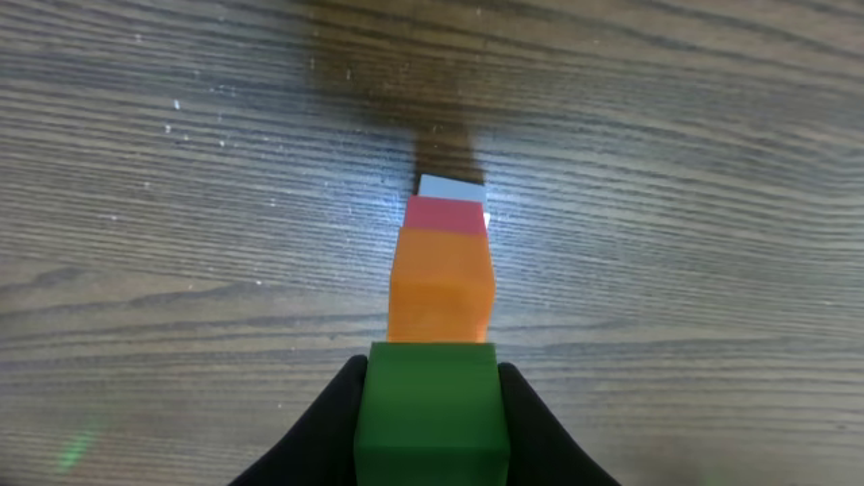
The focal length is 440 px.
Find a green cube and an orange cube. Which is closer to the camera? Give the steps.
Green cube: at (429, 436), depth ≈ 7.3 cm
Orange cube: at (442, 277), depth ≈ 11.0 cm
Comparison: 7.3 < 11.0
Closer: green cube
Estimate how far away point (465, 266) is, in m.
0.114
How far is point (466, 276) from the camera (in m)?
0.110
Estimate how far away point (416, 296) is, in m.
0.108
